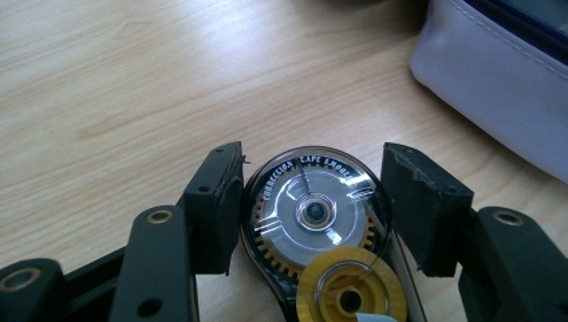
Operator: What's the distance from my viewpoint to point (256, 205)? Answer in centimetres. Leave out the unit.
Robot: 8.6
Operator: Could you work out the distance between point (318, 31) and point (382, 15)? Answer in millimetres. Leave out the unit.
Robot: 36
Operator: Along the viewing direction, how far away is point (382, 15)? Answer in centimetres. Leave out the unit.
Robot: 15.3
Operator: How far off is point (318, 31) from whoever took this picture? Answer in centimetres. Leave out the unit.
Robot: 15.0
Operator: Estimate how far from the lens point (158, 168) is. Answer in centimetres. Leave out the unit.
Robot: 11.9
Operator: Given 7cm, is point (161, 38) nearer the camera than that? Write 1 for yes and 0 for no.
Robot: 0
